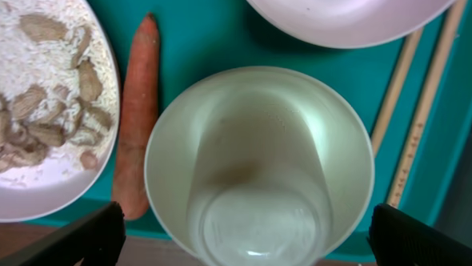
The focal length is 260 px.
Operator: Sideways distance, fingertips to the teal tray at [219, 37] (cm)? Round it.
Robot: left 2
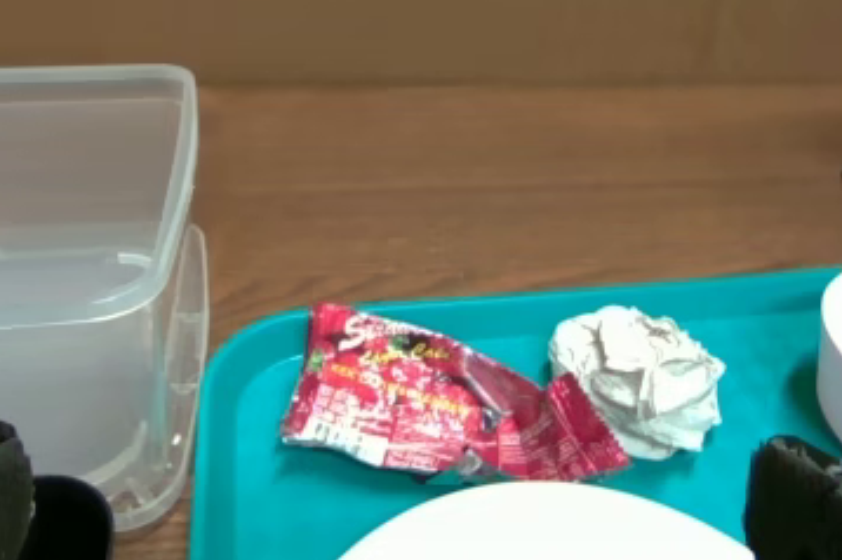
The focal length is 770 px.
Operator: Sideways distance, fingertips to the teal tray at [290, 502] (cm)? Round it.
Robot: left 4
